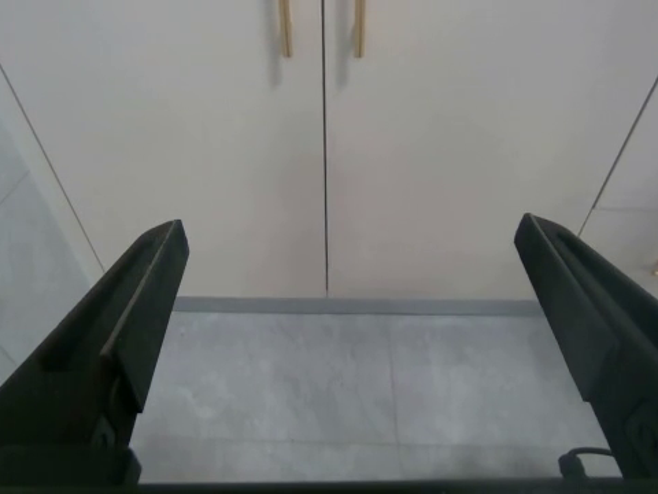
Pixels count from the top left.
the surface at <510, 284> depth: 78.3 centimeters
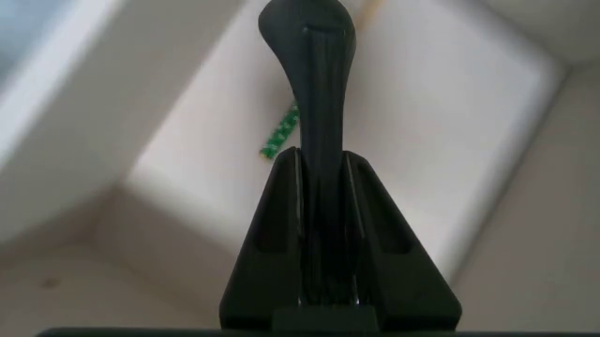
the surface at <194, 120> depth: 29.8 centimeters
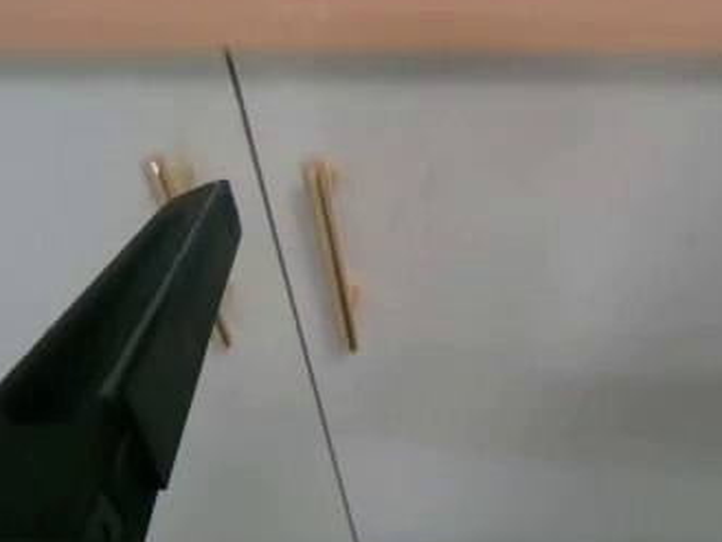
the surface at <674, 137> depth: 30.8 centimeters
